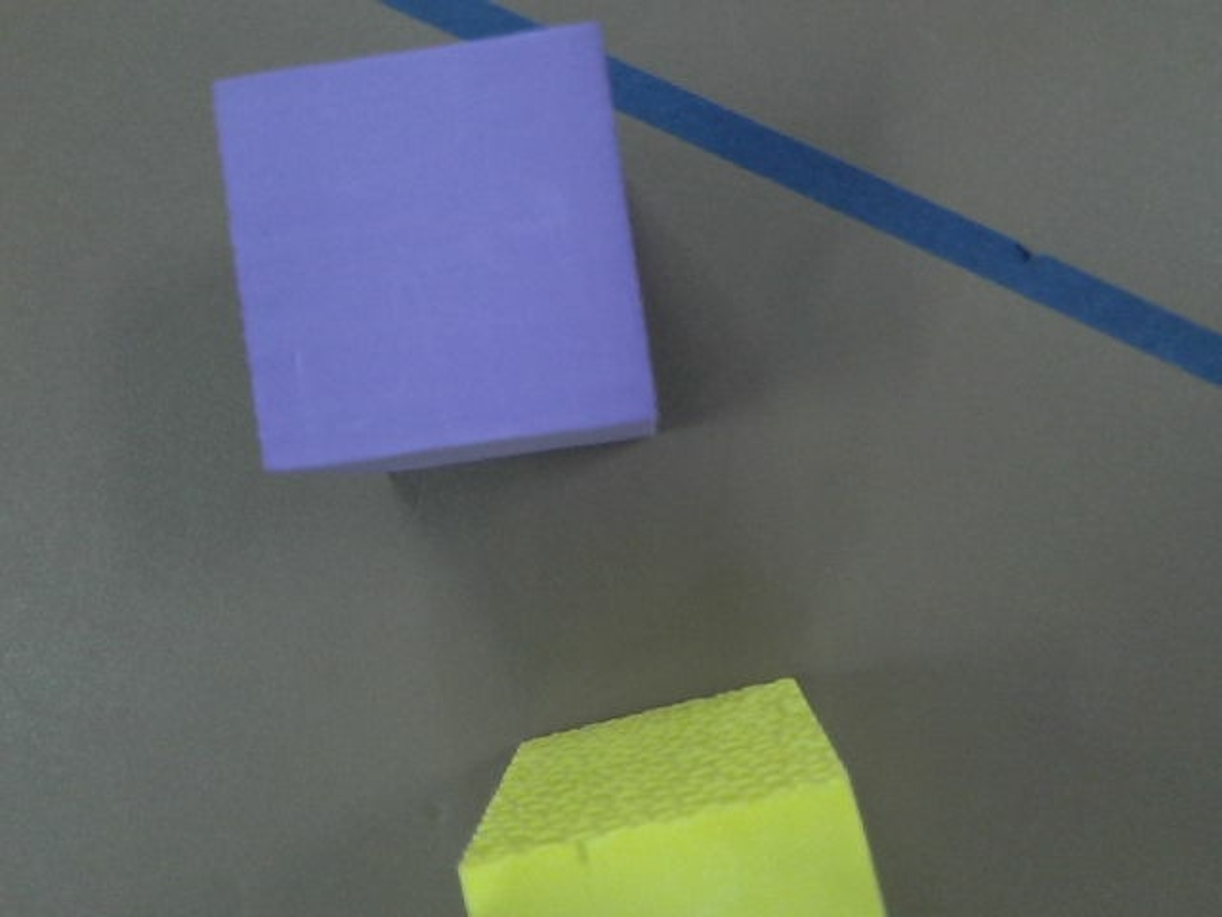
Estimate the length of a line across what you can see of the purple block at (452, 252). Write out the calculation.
Real span ≈ 6.0 cm
Edge pixels: (236, 284), (631, 227)
Apparent span = sqrt((631 - 236)^2 + (284 - 227)^2) = 399 px
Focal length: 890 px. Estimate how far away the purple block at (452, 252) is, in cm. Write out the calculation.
Depth = focal length * real span / apparent span = 890 * 6.0 / 399 = 13.4 cm
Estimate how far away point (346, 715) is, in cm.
19.9
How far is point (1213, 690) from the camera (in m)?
0.19
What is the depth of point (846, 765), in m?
0.19
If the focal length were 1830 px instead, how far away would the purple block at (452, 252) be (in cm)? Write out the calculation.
Depth = focal length * real span / apparent span = 1830 * 6.0 / 399 = 27.5 cm
